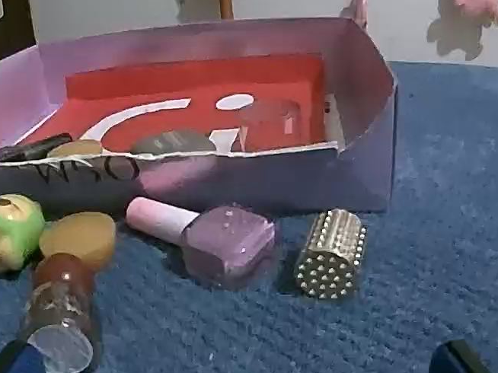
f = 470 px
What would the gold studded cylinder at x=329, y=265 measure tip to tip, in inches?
The object referred to as the gold studded cylinder at x=329, y=265 is roughly 1.5 inches long.
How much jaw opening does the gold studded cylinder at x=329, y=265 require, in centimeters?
The gold studded cylinder at x=329, y=265 is roughly 2.3 centimeters across.
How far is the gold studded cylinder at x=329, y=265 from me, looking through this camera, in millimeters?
The gold studded cylinder at x=329, y=265 sits 173 millimeters from the camera.
